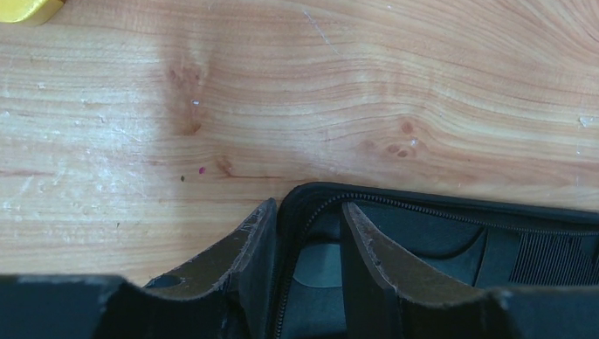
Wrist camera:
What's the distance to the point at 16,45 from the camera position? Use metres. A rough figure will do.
That's 0.12m.
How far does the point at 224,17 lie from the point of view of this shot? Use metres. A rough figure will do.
Somewhere near 0.13m.
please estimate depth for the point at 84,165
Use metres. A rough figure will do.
It's roughly 0.13m from the lens.
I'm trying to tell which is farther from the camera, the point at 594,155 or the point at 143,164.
The point at 594,155, by depth.
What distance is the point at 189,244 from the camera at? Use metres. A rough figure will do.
The point at 189,244 sits about 0.15m away.
